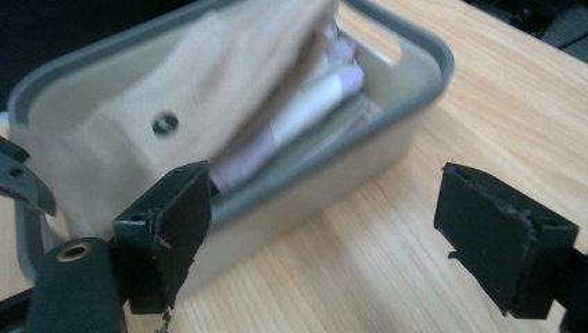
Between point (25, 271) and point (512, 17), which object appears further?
point (512, 17)

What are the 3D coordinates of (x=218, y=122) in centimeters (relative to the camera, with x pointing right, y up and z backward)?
(-4.9, 2.9, -19.9)

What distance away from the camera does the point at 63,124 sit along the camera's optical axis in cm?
24.3

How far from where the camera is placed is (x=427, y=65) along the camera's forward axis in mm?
208

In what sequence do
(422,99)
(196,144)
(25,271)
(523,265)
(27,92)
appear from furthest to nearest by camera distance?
(27,92)
(196,144)
(422,99)
(25,271)
(523,265)

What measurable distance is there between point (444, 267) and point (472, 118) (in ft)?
0.466

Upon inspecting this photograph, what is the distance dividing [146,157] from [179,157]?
2.4 cm

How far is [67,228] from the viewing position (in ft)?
0.579

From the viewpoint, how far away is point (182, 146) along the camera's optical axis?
20.0 centimetres

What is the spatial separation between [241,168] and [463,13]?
0.337m

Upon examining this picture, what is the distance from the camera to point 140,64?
25.4cm

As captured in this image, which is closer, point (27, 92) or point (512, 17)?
point (27, 92)

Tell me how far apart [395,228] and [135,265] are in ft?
0.644

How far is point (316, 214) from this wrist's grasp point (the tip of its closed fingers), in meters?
0.124

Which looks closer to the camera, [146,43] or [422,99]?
[422,99]

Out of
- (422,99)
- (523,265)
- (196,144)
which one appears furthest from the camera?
(196,144)

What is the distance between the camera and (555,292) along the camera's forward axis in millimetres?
65

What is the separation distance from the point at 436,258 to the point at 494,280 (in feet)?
0.476

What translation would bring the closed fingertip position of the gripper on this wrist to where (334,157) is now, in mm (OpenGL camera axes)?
(14, 13, -49)

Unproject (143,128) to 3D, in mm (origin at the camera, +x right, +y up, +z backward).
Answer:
(-103, 27, -207)

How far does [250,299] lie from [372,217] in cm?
10.6

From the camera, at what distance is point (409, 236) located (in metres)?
0.217

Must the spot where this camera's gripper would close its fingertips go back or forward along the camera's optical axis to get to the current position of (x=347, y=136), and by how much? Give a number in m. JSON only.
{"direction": "forward", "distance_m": 0.049}

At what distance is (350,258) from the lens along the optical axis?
8.35 inches

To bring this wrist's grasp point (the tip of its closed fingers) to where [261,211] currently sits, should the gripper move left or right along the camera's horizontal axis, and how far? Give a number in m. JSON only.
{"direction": "left", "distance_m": 0.027}

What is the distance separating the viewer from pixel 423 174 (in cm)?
24.3

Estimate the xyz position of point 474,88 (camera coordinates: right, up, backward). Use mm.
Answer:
(176, 76, -289)
